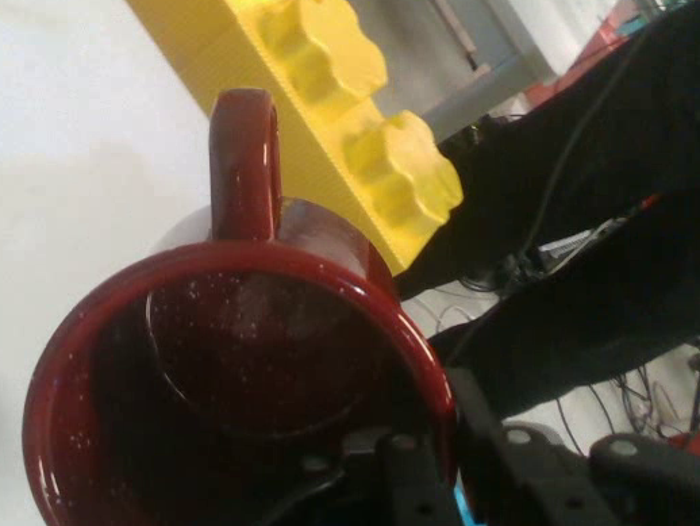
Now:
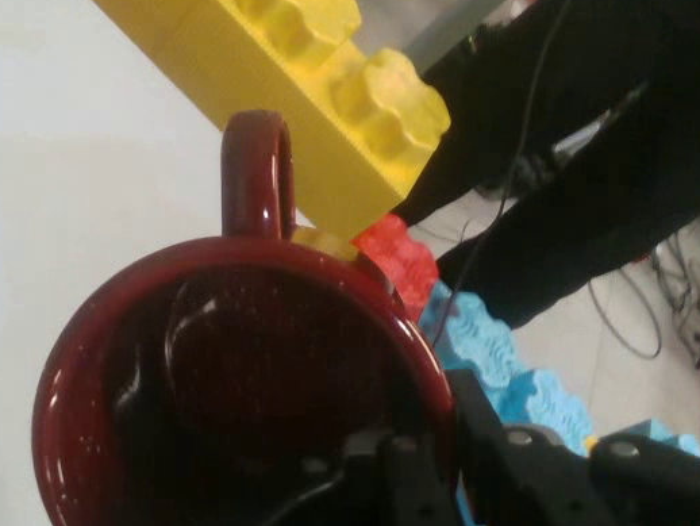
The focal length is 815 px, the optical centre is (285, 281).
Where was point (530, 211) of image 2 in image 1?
[525, 305]
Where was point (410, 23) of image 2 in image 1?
[417, 102]
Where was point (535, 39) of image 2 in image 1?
[560, 129]
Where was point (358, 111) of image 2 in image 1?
[371, 170]
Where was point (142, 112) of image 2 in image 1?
[155, 122]
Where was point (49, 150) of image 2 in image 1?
[46, 142]
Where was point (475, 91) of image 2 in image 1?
[488, 172]
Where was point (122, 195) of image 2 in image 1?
[119, 206]
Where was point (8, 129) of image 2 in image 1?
[4, 109]
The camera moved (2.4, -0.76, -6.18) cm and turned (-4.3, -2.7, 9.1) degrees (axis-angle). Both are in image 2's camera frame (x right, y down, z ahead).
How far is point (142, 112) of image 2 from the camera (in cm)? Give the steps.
In image 1: (155, 122)
Lens distortion: small
With the camera's turn undone = (155, 122) rotated by (4.3, 2.7, -9.1) degrees = (164, 79)
Parallax in y = 79 - 112 = -33 px
Pixels from centre = 79 - 281 = -202 px
Depth = (focal length * move down - pixels from centre * move ahead) / parallax = (815 * (-0.76) - (-202) * (-6.18)) / (-33) = (-619.4 - 1248.36) / (-33) = -1867.76 / (-33) = 56.6 cm
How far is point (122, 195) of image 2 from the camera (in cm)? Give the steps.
In image 1: (119, 206)
Lens distortion: small
With the camera's turn undone = (119, 206) rotated by (4.3, 2.7, -9.1) degrees = (143, 169)
Parallax in y = 169 - 195 = -26 px
Pixels from centre = 169 - 281 = -112 px
Depth = (focal length * move down - pixels from centre * move ahead) / parallax = (815 * (-0.76) - (-112) * (-6.18)) / (-26) = (-619.4 - 692.16) / (-26) = -1311.56 / (-26) = 50.4 cm
